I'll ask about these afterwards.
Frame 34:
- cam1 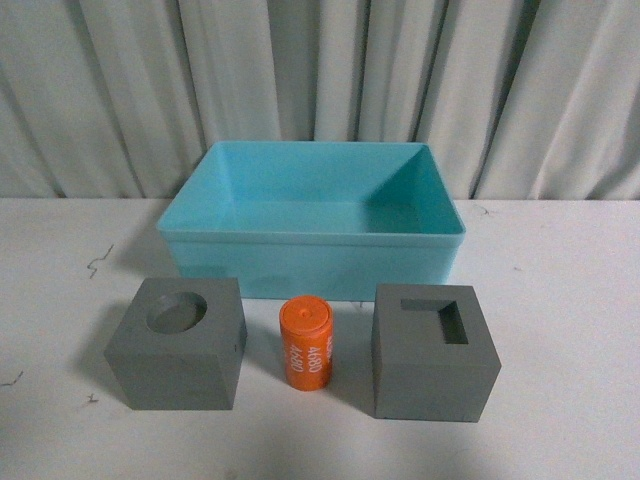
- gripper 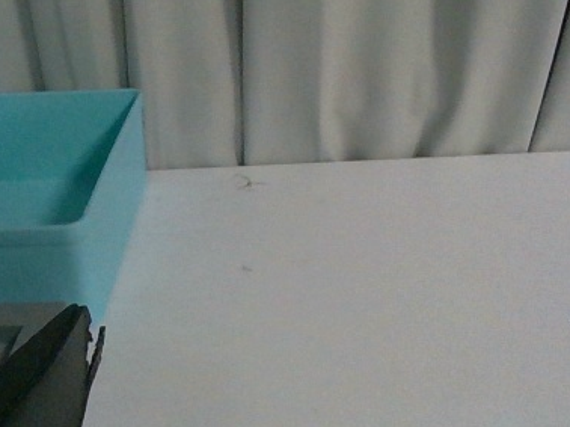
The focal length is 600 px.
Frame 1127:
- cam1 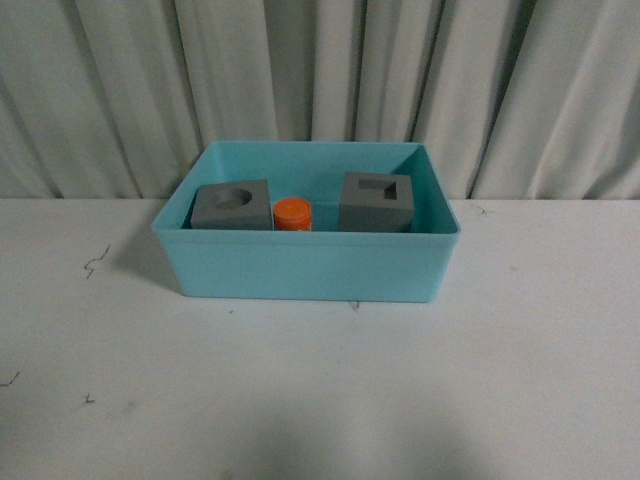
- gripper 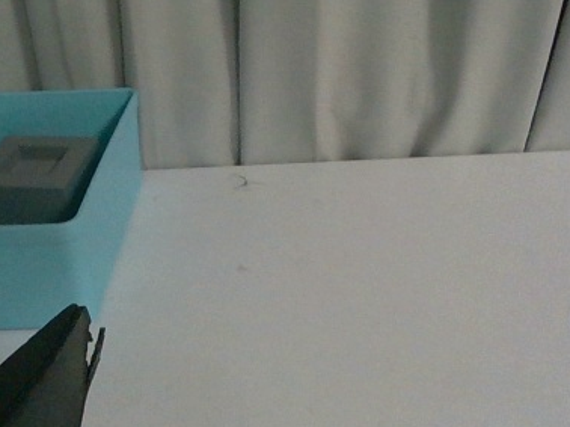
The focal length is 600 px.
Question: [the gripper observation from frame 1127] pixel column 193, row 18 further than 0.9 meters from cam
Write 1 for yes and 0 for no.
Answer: 0

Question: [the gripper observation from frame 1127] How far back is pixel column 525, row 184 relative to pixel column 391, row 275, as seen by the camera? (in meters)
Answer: 0.116 meters.

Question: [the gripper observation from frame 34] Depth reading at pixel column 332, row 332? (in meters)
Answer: 0.465 meters.

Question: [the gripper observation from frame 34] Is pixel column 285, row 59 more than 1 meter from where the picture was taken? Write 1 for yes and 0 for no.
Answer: 0

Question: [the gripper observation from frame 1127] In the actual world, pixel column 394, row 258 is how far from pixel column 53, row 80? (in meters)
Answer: 0.376 meters.

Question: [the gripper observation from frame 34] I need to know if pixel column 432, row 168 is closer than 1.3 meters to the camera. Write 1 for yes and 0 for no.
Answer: 1

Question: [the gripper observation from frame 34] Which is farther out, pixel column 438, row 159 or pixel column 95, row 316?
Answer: Pixel column 438, row 159.

